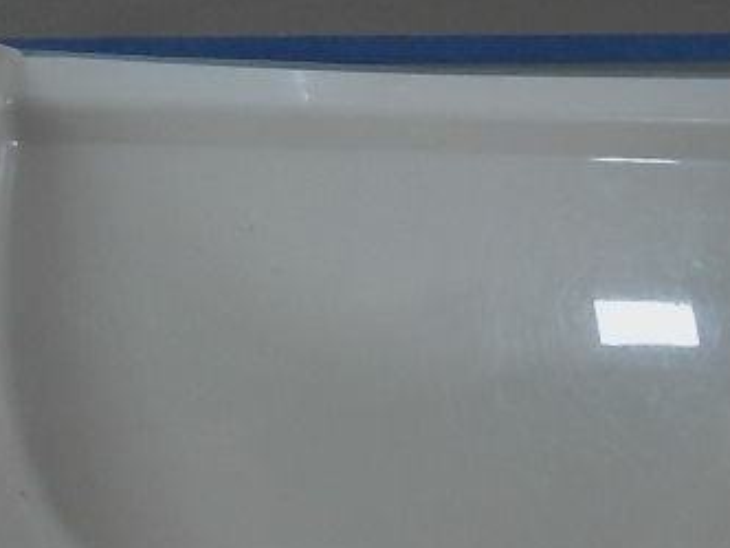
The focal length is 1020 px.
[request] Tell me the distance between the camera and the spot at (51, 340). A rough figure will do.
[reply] 238 mm
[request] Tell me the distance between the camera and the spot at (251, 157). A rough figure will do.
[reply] 256 mm
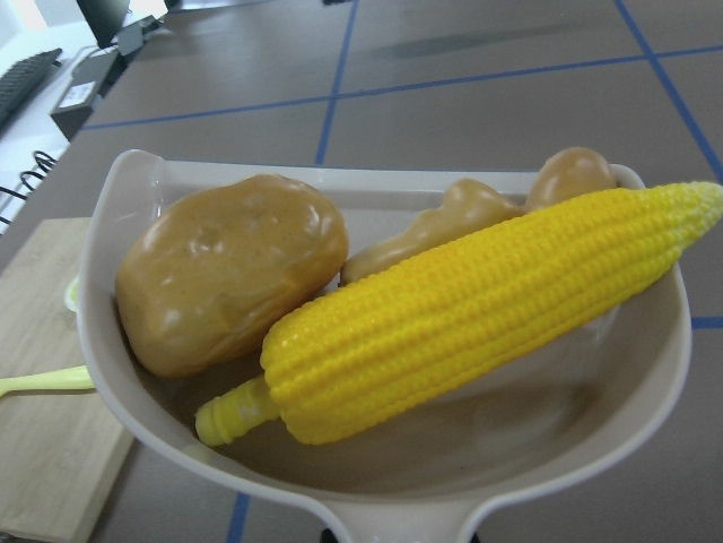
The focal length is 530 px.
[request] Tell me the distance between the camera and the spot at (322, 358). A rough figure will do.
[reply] 165 mm
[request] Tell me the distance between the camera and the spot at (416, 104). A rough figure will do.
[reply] 660 mm
